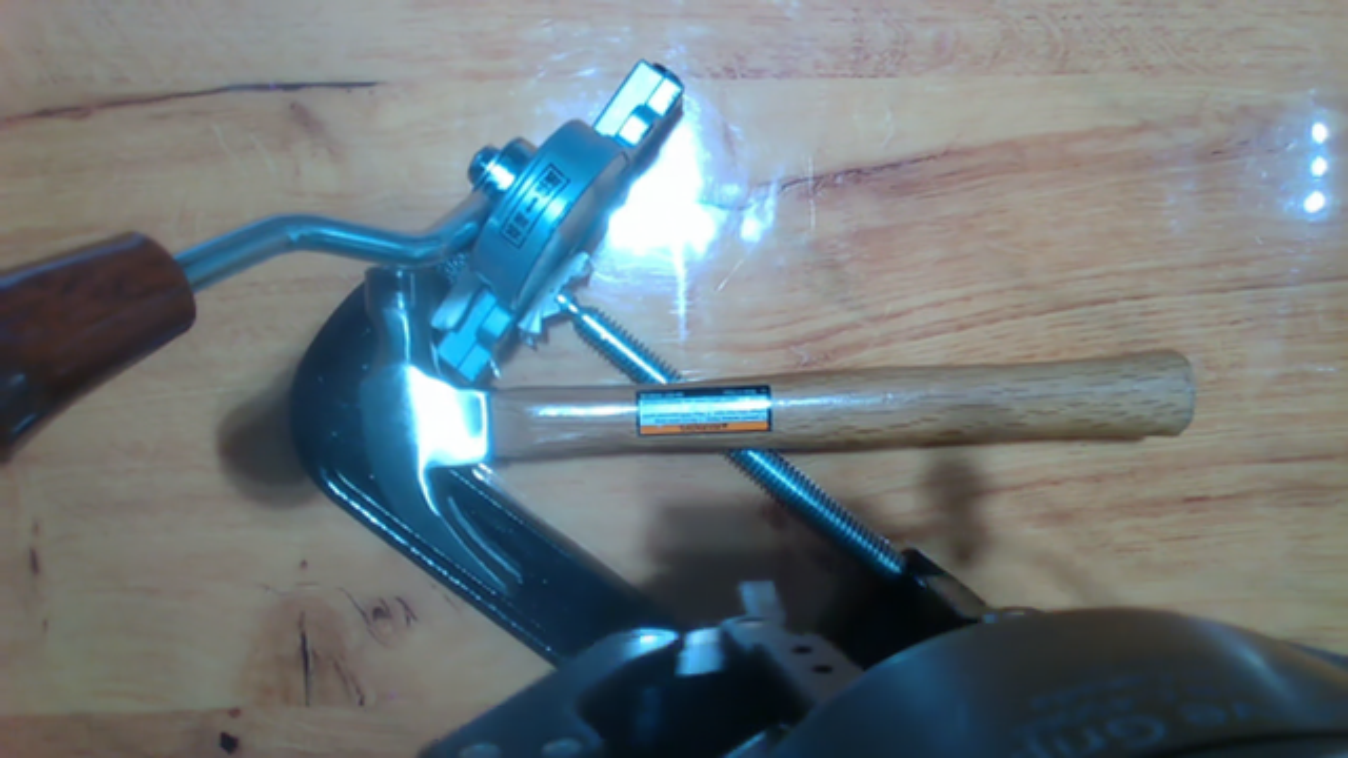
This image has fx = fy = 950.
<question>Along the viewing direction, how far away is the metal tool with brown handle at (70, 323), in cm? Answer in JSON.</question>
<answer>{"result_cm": 21.5}</answer>
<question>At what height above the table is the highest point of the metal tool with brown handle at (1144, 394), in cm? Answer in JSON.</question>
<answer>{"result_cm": 4.8}</answer>
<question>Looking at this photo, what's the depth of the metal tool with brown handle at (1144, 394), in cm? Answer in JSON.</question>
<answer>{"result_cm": 38.2}</answer>
